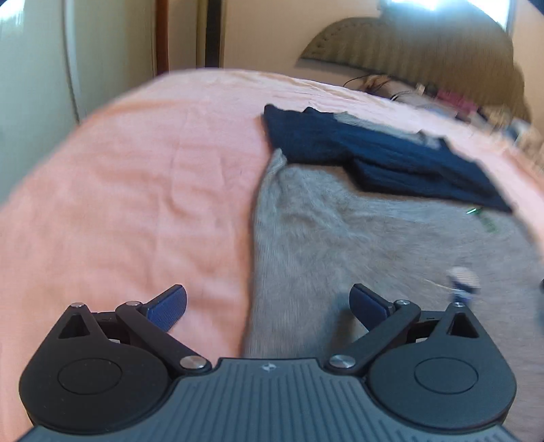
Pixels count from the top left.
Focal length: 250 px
Please report how much more distance separates the camera from the spot at pixel (x=394, y=103) than from the spot at pixel (x=429, y=307).
[a] 39.8 centimeters [b] 79.3 centimeters
Answer: a
Compute the depth of the spot at pixel (x=242, y=48) in camera coordinates.
[a] 106.7 centimeters [b] 58.6 centimeters
Answer: a
Is the spot at pixel (x=212, y=320) less than 6 centimeters from the camera?
[a] No [b] Yes
Answer: a
